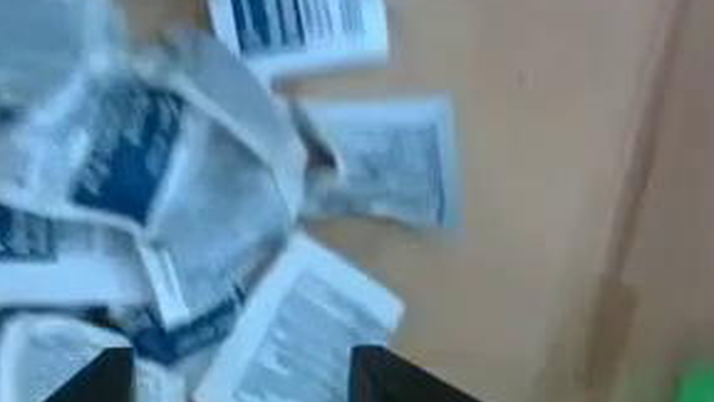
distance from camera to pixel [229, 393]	20.3 cm.
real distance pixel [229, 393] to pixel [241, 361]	0.9 cm.
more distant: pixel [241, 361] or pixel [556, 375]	Pixel [556, 375].
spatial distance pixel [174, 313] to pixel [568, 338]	11.3 cm.
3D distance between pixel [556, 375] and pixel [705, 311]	4.8 cm.
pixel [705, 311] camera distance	25.2 cm.
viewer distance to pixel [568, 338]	23.9 cm.
